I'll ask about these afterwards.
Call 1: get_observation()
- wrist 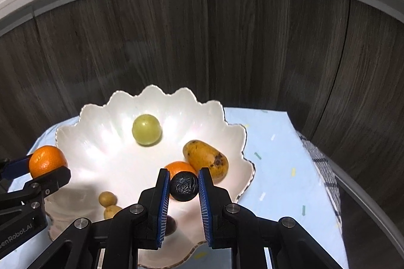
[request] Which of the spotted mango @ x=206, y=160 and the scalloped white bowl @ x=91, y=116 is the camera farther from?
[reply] The scalloped white bowl
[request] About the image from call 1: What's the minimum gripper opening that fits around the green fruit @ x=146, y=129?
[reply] 4.6 centimetres
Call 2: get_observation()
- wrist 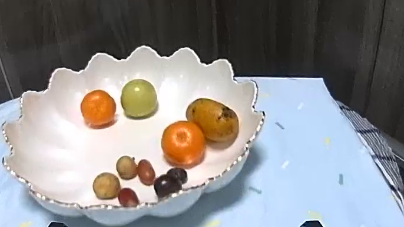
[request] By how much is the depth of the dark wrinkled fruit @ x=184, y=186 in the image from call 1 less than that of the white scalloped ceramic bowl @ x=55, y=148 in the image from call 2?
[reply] 30.8 centimetres
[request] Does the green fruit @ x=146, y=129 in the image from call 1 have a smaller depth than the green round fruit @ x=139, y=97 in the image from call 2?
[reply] Yes
